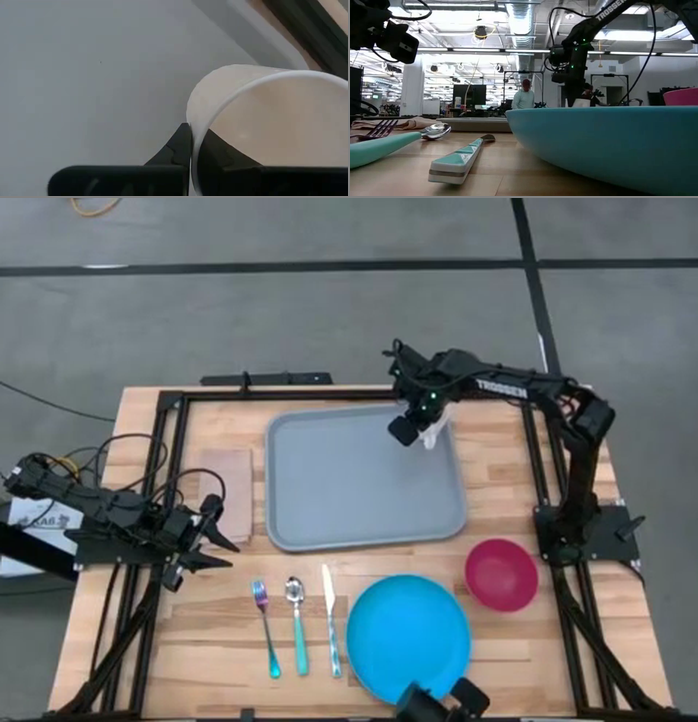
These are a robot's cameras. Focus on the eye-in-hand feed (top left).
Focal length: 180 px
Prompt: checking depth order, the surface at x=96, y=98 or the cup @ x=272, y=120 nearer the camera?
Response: That would be the cup @ x=272, y=120.

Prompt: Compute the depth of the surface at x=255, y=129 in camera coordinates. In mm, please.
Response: That's 148 mm.

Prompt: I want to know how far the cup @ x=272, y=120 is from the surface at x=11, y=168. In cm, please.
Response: Straight line: 27.0 cm.

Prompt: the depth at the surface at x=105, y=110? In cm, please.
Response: 17.8 cm from the camera.

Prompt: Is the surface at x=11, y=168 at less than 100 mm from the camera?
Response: No.

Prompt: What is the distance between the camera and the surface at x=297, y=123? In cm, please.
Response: The camera is 12.4 cm from the surface at x=297, y=123.

